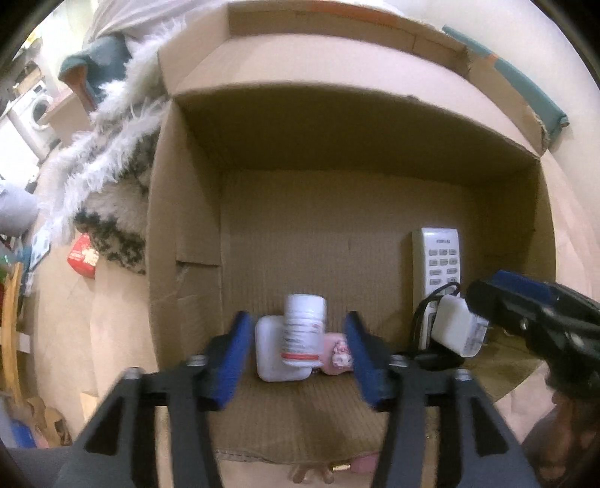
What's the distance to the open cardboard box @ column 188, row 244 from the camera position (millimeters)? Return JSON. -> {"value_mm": 117}
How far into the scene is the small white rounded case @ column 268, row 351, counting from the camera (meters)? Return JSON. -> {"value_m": 0.158}
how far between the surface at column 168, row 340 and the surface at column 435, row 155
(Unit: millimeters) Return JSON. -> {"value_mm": 208}
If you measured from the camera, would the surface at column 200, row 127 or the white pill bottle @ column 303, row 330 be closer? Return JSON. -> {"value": "surface at column 200, row 127"}
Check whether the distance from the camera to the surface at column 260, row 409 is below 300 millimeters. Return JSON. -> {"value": true}
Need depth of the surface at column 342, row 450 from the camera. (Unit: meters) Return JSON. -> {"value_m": 0.084}
